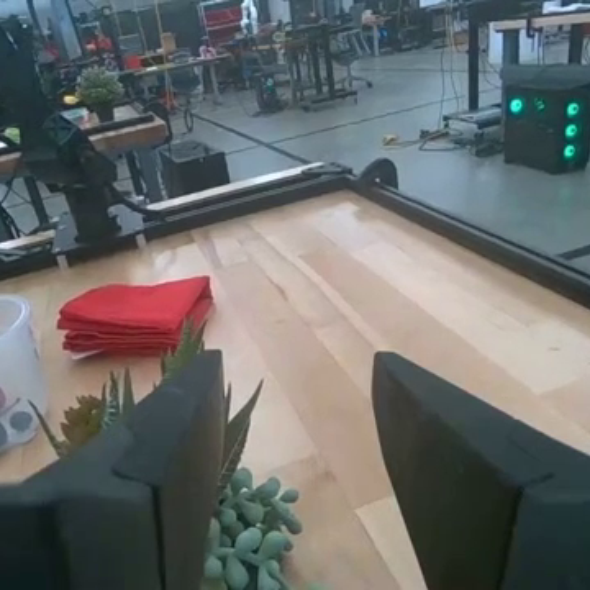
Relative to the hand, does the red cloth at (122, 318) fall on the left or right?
Left, judging by the image.
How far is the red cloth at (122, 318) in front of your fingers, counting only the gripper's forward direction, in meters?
Roughly 0.342 m.
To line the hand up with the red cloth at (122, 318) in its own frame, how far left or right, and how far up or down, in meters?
The gripper should go 0.130 m to the left and 0.133 m down.
